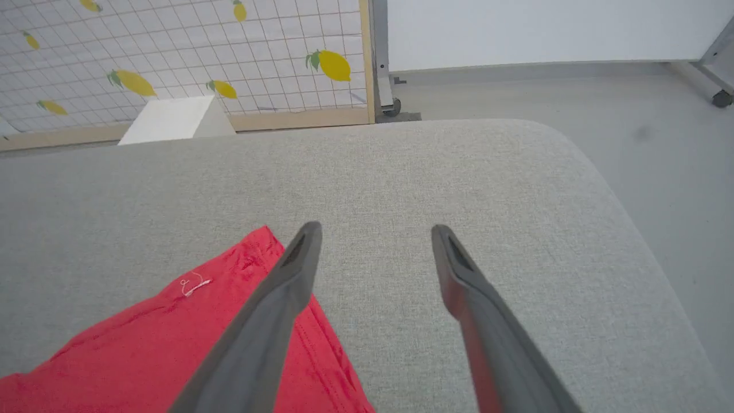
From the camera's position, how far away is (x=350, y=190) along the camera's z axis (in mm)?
302

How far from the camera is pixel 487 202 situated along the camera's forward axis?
0.292 metres

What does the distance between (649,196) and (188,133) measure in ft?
4.004

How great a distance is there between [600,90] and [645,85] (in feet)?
0.581

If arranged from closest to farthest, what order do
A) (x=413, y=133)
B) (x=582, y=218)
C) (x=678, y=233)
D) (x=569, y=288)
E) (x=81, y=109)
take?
(x=569, y=288) < (x=582, y=218) < (x=413, y=133) < (x=678, y=233) < (x=81, y=109)

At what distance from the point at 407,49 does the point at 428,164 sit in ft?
2.461

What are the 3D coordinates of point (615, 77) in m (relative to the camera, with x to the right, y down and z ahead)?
(0.909, -0.470, 0.993)

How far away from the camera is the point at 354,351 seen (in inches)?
8.19

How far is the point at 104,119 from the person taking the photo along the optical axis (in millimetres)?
896

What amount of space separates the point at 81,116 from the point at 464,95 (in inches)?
50.99

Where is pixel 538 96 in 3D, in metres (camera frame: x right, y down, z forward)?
(0.594, -0.377, 0.964)

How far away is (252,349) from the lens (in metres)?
0.062

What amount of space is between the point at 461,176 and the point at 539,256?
0.364ft

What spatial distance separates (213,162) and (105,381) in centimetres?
23.5

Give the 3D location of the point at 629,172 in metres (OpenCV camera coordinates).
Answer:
(0.725, -0.089, 0.752)

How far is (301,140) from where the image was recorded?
0.365 m

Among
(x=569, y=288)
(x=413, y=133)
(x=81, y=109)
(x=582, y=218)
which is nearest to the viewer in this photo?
(x=569, y=288)

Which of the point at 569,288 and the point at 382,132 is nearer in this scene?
the point at 569,288

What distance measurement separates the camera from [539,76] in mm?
989

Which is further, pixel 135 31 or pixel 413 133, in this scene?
pixel 135 31

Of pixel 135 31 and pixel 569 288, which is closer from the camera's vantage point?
pixel 569 288

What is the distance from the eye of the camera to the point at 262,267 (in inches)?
9.64

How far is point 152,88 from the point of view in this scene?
2.657ft
